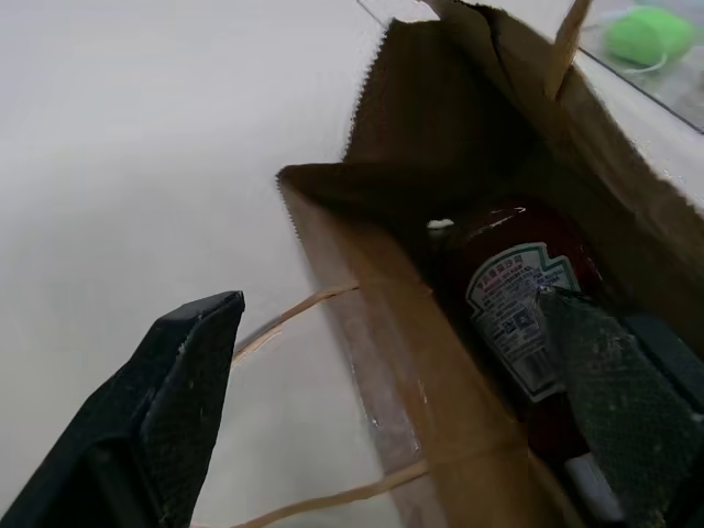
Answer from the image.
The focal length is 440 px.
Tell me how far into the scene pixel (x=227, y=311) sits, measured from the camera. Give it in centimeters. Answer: 8.9cm
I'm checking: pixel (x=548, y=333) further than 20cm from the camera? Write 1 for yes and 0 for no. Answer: 0
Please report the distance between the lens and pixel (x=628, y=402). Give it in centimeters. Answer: 7.1cm
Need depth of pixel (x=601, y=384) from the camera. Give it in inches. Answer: 3.1in
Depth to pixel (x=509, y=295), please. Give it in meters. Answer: 0.154m
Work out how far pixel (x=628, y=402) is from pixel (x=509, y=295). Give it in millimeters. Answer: 85mm
